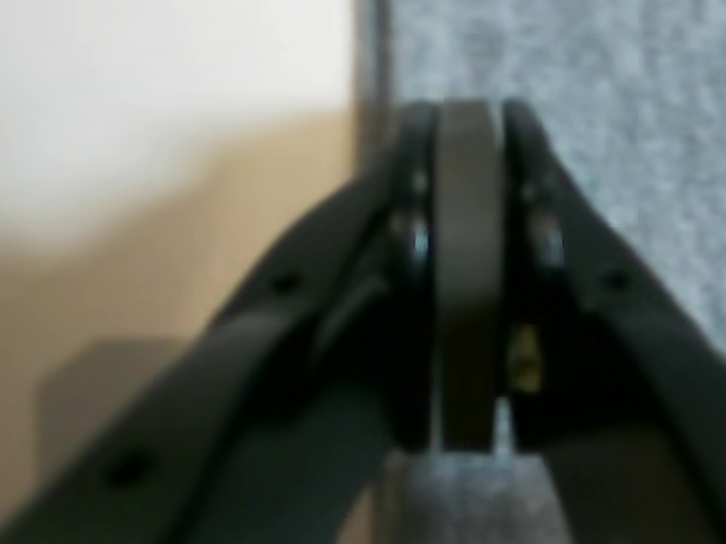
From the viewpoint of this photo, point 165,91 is 13.9 centimetres away.
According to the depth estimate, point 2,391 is 15.4 centimetres from the camera.
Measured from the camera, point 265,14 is 13.4 centimetres away.
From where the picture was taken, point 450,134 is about 10.8 centimetres away.
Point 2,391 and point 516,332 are 9.9 centimetres apart.
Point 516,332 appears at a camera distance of 10.0 centimetres.
